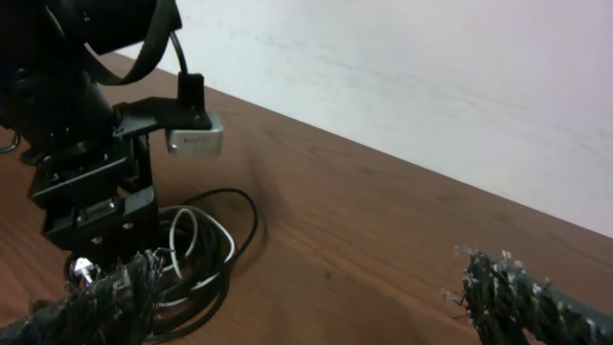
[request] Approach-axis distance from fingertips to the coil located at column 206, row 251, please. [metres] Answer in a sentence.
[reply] Ignoring sideways offset, the coil located at column 206, row 251 is ahead of the fingertips along the tool axis by 0.166 metres.
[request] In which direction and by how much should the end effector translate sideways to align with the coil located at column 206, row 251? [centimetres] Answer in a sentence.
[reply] The TCP must translate sideways to align with the coil located at column 206, row 251, by 9.4 centimetres left.
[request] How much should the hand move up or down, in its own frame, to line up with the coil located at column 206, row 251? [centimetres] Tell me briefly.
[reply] Move the gripper 12.2 centimetres down.
